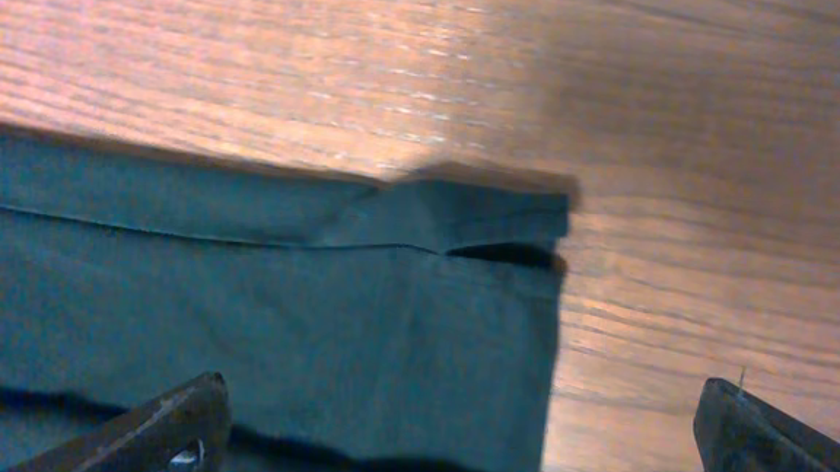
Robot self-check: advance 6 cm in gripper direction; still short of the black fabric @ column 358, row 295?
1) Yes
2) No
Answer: 1
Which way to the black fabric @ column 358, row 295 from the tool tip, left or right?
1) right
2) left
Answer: 2
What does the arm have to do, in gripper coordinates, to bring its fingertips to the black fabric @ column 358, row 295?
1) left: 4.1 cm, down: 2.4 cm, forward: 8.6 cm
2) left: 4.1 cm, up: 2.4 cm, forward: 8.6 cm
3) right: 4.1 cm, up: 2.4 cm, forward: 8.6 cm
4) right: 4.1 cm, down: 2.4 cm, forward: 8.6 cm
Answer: 1
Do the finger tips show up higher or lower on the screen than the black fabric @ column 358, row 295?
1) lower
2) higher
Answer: 1
